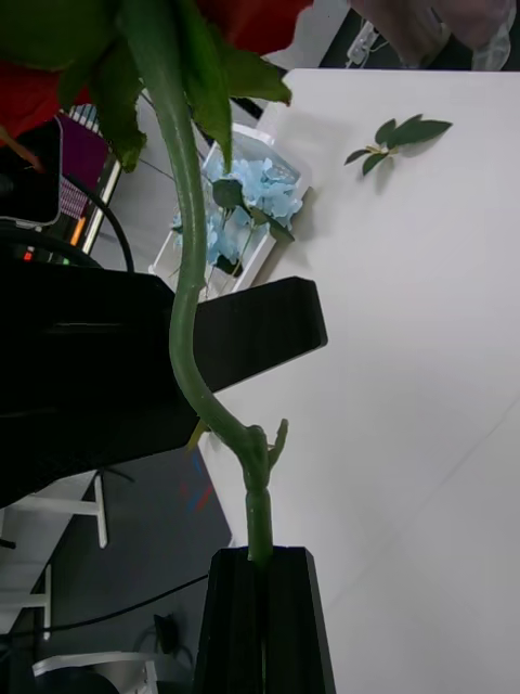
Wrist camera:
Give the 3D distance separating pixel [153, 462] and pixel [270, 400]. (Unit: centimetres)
215.8

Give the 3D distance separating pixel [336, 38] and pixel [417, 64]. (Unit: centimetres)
95.9

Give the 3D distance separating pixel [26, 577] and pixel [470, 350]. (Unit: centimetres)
440.6

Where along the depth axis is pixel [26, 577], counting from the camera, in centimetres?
368.3

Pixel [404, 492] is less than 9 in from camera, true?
No

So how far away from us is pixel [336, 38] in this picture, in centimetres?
240.4

